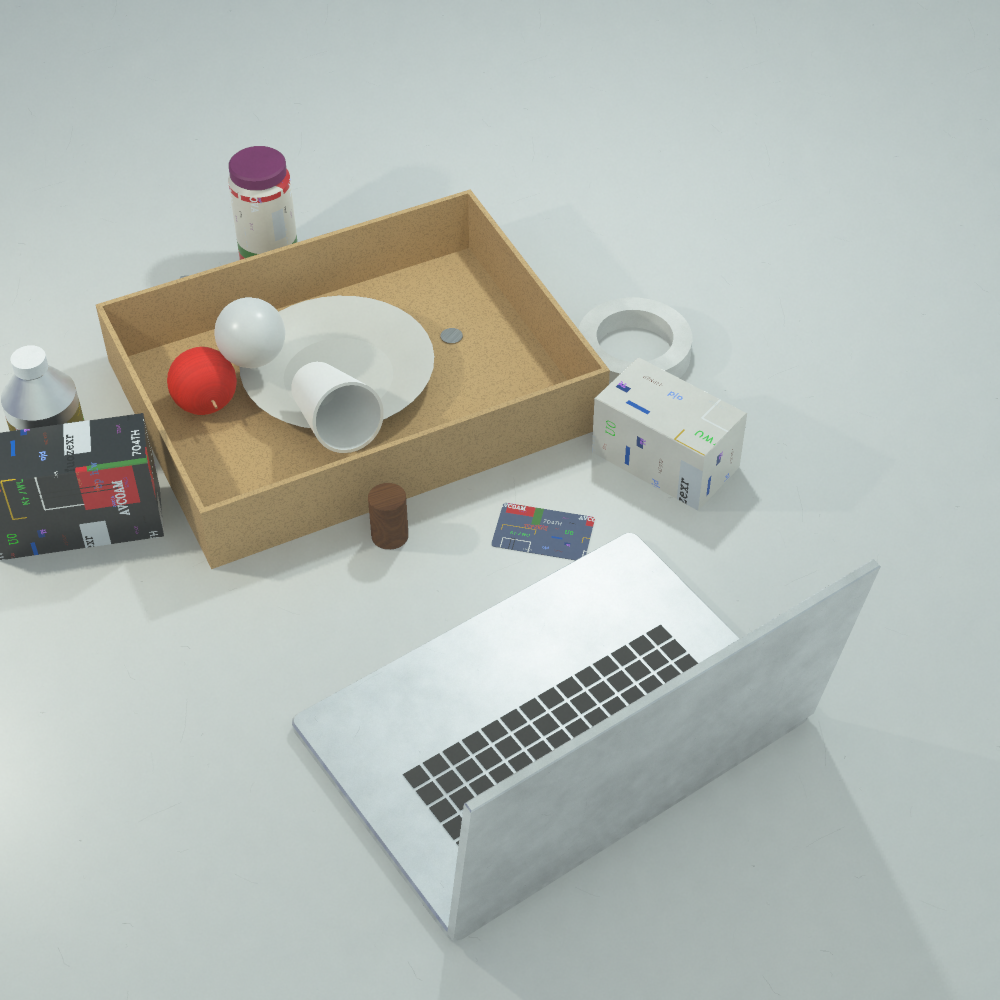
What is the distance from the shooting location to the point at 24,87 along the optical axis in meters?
2.045

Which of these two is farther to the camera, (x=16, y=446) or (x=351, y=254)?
(x=351, y=254)

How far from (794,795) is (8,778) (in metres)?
0.632

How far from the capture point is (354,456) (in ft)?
5.054

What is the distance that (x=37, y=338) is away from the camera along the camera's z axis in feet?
5.758

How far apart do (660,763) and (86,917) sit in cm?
45.1

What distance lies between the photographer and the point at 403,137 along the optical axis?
6.487 ft

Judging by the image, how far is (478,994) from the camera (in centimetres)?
127.9

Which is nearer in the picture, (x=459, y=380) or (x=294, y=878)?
(x=294, y=878)

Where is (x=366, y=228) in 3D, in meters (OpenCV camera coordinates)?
(-0.135, -0.274, 1.759)

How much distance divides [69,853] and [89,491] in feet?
1.065

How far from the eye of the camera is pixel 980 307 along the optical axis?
1.781 meters

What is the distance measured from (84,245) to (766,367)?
0.731 metres

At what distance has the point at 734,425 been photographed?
1568 mm

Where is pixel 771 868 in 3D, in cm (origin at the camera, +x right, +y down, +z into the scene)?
(21.0, 28.5, 134.8)

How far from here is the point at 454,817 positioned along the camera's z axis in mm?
1365

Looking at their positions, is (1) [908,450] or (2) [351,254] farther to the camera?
(2) [351,254]
